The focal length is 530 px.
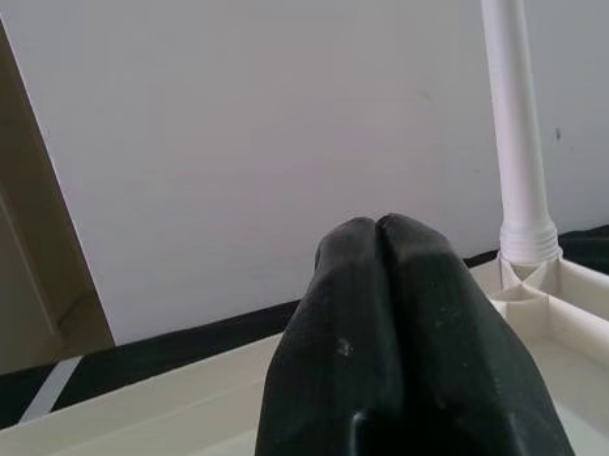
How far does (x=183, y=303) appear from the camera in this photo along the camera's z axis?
0.561 meters

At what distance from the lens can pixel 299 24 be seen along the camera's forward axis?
1.668 ft

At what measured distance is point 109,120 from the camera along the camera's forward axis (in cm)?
50.9

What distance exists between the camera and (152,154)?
522mm

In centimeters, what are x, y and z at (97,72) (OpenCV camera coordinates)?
(-19.2, -14.5, 49.7)

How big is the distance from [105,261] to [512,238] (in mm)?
392

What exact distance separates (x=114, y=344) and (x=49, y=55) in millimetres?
300

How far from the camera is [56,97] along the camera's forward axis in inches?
19.55

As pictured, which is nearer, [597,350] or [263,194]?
[597,350]

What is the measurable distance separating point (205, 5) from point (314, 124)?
5.97 inches

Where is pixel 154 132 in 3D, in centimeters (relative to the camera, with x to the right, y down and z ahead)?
(-14.5, -9.2, 51.8)

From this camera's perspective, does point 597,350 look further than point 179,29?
No

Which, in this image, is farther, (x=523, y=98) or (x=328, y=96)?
(x=328, y=96)

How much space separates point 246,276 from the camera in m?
0.563

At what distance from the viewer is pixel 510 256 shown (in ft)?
1.432

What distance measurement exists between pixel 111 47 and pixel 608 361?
48.1 cm

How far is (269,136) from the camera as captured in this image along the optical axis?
0.533 metres

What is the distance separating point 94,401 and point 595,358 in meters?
0.330

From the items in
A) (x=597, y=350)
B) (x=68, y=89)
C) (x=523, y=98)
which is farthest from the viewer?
(x=68, y=89)

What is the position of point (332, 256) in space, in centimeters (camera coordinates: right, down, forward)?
(0.4, 0.4, 7.8)

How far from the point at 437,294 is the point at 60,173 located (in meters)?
0.515

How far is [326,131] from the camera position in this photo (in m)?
0.538

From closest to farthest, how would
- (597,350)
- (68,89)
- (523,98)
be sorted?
(597,350), (523,98), (68,89)
